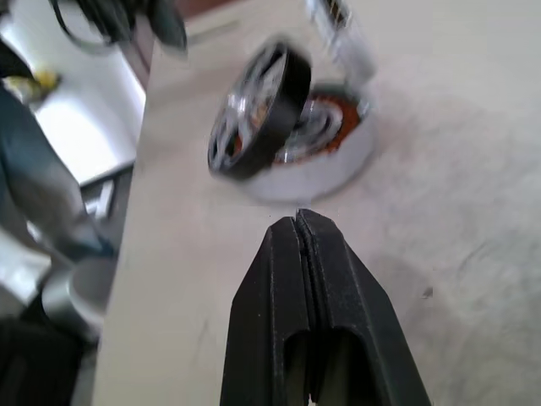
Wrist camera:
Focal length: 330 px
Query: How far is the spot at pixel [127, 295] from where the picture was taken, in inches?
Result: Estimated at 7.4 in.
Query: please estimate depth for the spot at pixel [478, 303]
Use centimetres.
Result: 12.0 cm from the camera.
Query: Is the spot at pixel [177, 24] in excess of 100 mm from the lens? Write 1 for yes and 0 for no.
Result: 1
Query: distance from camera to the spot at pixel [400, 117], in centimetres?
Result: Maybe 21.2 cm.
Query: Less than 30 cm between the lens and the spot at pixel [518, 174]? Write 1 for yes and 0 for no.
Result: 1
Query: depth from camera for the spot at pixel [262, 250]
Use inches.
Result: 3.1 in.
